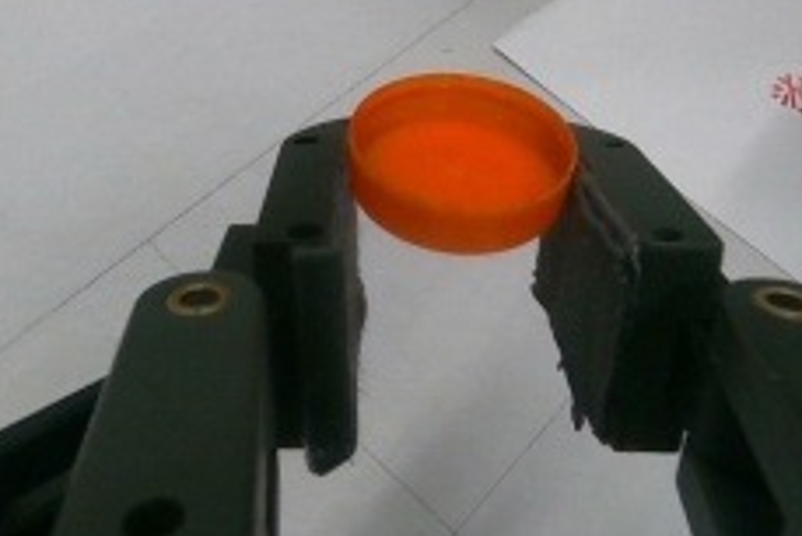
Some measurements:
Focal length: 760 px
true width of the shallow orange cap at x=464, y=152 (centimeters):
2.6
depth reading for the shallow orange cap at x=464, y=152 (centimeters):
8.6
